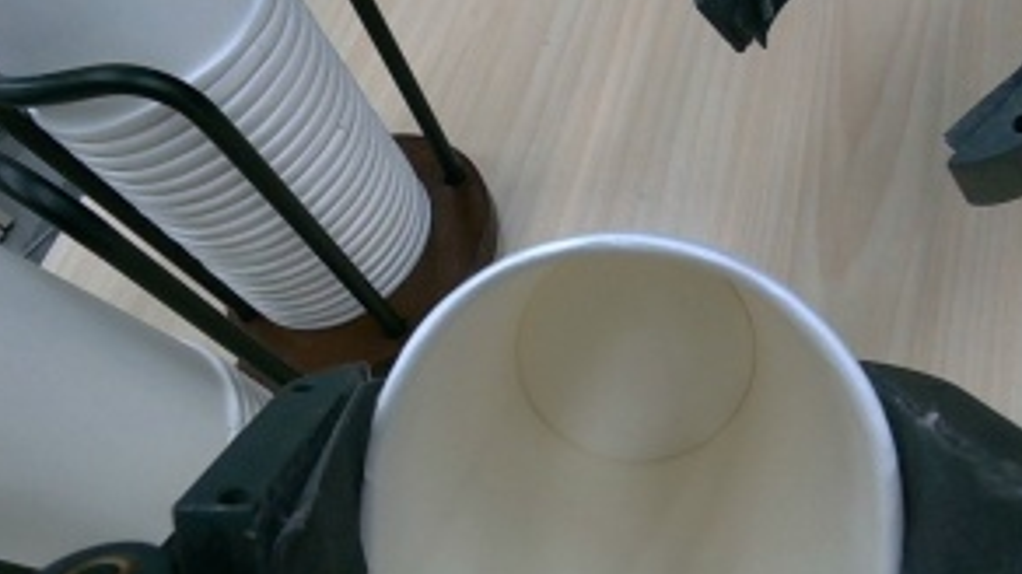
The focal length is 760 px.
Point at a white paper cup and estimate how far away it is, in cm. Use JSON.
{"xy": [635, 481], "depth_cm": 16.0}
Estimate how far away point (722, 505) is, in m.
0.136
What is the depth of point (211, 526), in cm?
6.5
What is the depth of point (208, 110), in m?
0.167
